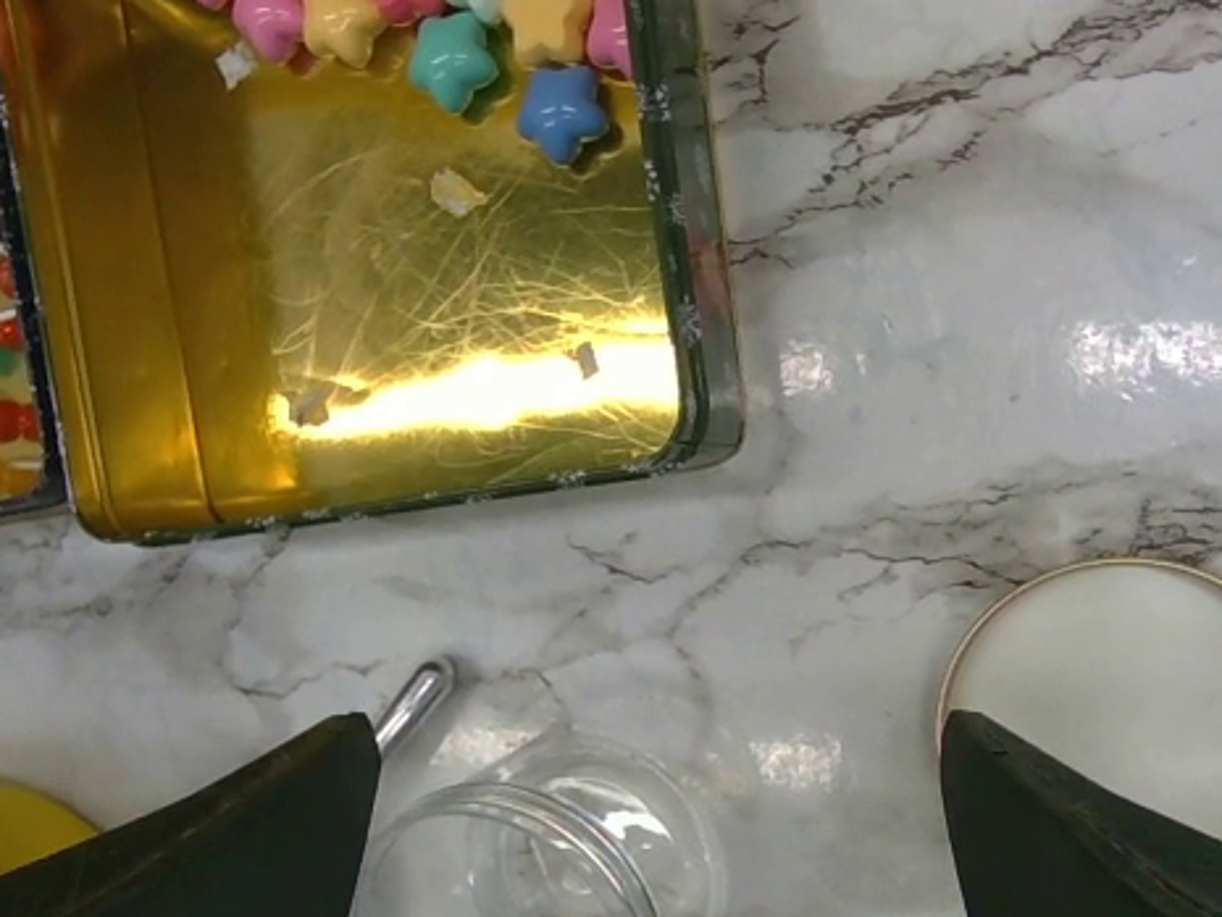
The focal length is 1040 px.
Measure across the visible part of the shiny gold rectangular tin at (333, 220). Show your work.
Physical size ≈ 17.5 cm
Opposite edges: (29, 257), (710, 176)
Apparent size = √((710 − 29)² + (257 − 176)²) = 686 px
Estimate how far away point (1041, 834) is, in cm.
10.4
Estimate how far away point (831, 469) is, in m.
0.264
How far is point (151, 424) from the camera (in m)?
0.289
